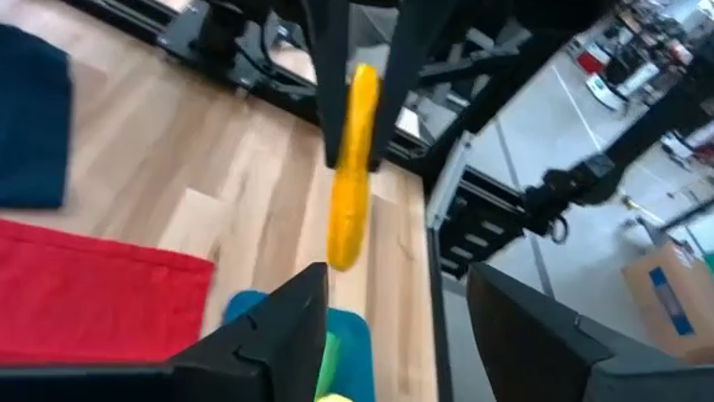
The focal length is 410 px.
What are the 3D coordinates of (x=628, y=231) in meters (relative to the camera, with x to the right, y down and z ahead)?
(2.415, 0.272, 3.494)

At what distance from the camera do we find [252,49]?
58.3cm

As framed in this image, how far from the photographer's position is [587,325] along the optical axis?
0.069m

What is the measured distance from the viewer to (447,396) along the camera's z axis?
0.428 m

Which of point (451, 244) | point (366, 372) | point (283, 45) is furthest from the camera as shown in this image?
point (451, 244)

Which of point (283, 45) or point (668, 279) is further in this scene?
point (668, 279)

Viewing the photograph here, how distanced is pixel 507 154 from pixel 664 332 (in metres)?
1.579

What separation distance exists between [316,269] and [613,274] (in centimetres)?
336.9

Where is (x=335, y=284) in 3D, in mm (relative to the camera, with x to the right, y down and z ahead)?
(-24, 93, 451)

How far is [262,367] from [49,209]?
0.383 metres

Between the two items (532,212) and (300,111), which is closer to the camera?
(300,111)

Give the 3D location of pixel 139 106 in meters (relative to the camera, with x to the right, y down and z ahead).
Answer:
(-0.247, -0.107, 0.467)

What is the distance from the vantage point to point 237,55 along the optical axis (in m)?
0.569

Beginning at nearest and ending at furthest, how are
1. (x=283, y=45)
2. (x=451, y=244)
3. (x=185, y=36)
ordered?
(x=185, y=36) → (x=283, y=45) → (x=451, y=244)

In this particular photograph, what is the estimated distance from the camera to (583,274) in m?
2.637

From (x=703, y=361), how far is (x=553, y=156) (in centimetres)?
189.3

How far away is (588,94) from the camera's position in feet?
17.458

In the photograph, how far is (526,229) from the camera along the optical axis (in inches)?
29.05

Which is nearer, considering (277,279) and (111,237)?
(111,237)

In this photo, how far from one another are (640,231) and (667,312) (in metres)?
1.347

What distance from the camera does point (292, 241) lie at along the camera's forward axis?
1.500 feet

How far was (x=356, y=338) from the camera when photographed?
358mm
